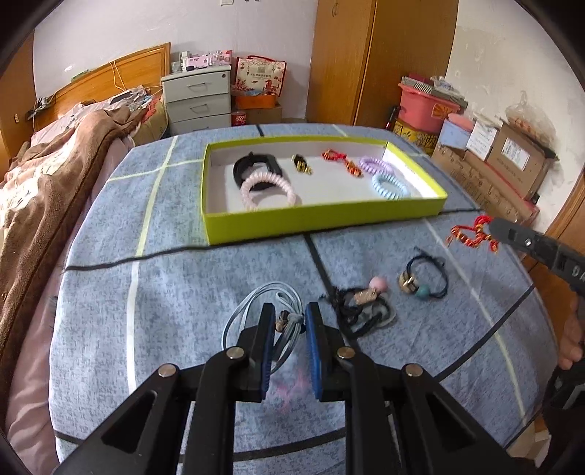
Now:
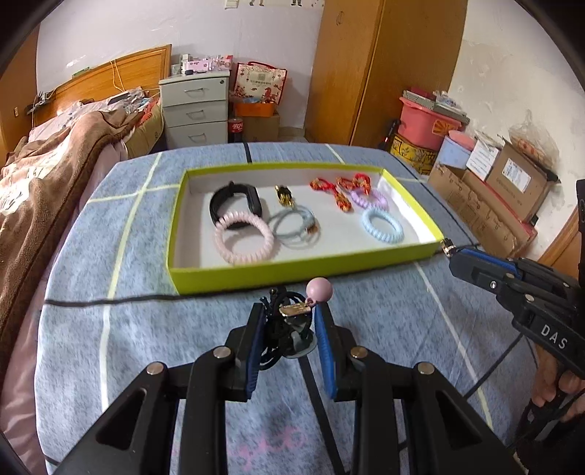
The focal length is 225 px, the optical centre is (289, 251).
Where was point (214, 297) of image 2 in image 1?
[245, 245]
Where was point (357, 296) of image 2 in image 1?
[375, 243]
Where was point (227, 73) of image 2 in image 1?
[228, 67]
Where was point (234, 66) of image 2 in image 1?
[233, 61]
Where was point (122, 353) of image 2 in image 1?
[152, 303]
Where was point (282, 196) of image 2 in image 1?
[299, 163]
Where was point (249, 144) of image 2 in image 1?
[261, 126]
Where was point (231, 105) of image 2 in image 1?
[233, 98]
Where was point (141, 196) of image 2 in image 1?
[163, 170]
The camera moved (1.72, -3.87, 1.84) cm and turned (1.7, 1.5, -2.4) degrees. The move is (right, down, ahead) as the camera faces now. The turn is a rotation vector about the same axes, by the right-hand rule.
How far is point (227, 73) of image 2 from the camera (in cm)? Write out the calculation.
Same point in image 1: (228, 67)
Lens distortion: too large to triangulate
Depth by eye: about 89.0 cm
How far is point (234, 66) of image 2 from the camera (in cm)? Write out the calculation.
Same point in image 1: (233, 61)
Lens distortion: too large to triangulate
Depth by eye: about 109.1 cm
